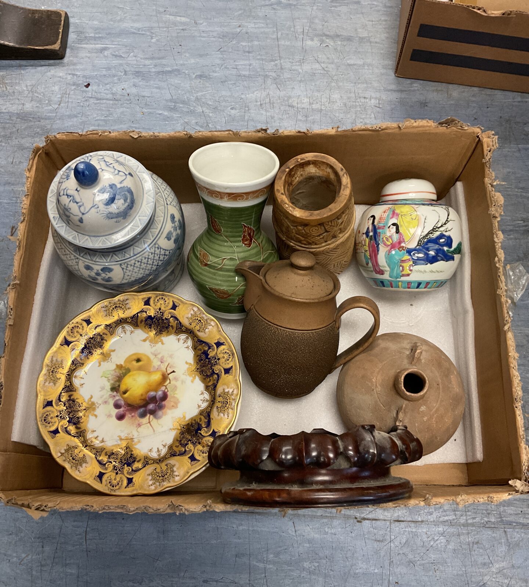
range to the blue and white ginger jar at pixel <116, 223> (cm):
70.1
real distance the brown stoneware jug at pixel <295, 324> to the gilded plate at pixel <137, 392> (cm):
22.8
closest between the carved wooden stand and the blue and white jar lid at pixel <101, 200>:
carved wooden stand
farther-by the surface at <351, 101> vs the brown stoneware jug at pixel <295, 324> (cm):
32.7
